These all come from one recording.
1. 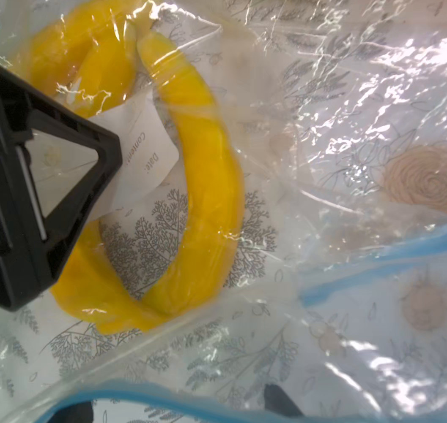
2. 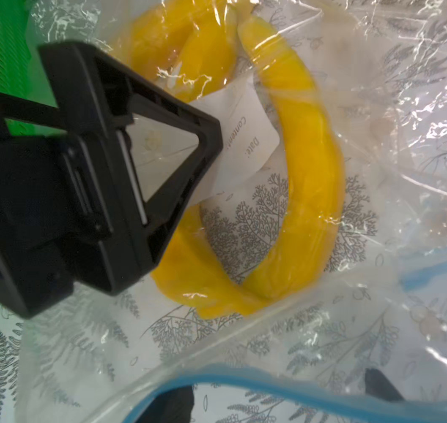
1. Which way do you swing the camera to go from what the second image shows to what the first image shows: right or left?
Right
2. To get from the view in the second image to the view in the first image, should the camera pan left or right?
Right
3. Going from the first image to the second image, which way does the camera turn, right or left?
Left
